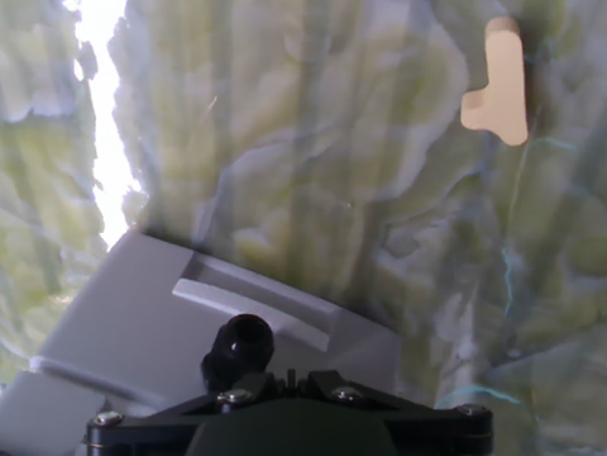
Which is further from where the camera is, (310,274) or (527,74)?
(310,274)

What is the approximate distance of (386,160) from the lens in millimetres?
262

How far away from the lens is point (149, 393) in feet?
0.754

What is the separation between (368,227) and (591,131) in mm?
109

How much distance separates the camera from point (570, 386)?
331mm

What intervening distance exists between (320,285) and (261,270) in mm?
35

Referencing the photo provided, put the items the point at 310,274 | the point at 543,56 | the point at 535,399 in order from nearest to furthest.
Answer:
the point at 543,56 < the point at 310,274 < the point at 535,399

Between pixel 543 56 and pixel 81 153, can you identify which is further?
pixel 81 153

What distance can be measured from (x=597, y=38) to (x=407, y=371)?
22.1 cm

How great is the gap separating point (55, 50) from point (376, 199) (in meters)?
0.166

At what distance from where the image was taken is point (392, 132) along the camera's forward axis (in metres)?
0.252

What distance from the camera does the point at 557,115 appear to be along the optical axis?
0.757 ft

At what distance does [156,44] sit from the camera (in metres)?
0.251

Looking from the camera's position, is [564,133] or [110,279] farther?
[110,279]

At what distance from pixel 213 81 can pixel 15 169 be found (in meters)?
0.141

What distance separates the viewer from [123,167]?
11.92 inches

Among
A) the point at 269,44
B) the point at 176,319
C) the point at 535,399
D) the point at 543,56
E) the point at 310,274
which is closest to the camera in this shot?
the point at 543,56

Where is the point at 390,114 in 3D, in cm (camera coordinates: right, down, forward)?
(3.8, -4.9, 24.7)

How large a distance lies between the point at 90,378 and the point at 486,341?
21.0cm

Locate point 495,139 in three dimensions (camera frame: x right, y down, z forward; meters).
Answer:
(0.082, -0.037, 0.244)

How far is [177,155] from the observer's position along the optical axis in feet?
0.946

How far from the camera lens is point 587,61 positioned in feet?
0.704

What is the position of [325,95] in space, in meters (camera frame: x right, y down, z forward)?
(0.010, -0.058, 0.248)
